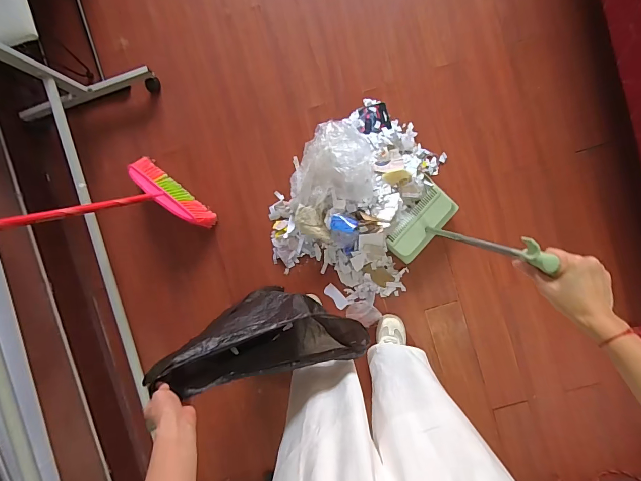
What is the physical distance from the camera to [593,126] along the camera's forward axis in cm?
107.0

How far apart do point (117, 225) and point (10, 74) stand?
592 mm

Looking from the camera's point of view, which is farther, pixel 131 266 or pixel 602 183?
pixel 131 266

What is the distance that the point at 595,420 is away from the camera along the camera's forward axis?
1118mm

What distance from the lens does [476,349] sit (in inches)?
46.55

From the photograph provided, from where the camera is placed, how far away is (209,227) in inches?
48.97

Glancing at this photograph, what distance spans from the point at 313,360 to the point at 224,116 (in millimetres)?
902

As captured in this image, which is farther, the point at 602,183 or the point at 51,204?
the point at 51,204

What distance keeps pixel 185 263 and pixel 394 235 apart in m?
0.73

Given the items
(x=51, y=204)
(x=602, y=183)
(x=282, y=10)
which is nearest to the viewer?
(x=602, y=183)

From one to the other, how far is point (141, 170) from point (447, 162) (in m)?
1.01

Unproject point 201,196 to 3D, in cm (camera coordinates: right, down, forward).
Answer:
(-40.9, -15.1, 126.5)

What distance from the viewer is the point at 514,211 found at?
115.8cm

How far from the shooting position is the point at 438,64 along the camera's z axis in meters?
1.18

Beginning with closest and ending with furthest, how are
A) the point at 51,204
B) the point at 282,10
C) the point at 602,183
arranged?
the point at 602,183 < the point at 282,10 < the point at 51,204

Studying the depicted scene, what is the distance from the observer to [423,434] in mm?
563

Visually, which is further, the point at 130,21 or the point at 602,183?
the point at 130,21

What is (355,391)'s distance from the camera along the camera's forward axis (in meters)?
0.75

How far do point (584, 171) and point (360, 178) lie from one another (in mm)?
723

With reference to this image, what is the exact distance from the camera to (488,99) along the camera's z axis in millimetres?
1165

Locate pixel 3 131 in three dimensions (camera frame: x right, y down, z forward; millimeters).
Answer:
(-996, -344, 1188)

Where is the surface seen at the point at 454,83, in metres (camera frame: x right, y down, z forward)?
(0.449, -0.524, 1.178)

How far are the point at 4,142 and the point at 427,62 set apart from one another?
1.38 meters
